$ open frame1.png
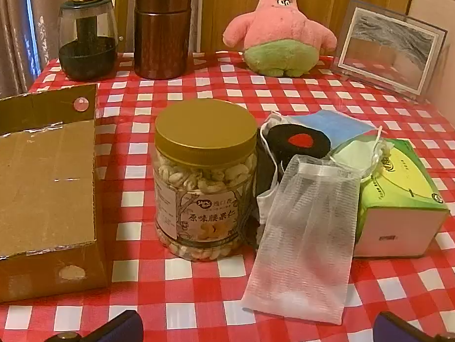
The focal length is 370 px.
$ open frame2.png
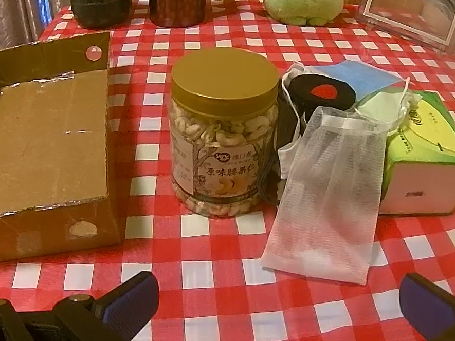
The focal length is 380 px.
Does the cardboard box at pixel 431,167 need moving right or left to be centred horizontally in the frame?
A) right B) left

B)

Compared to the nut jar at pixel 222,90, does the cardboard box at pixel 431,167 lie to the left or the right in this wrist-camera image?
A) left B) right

B)

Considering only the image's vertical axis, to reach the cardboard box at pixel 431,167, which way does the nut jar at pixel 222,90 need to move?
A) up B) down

B)

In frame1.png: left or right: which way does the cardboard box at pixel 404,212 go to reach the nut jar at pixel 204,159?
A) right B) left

B)

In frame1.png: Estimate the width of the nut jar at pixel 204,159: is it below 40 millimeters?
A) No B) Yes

A)

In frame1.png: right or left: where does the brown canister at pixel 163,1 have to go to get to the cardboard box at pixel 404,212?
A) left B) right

B)

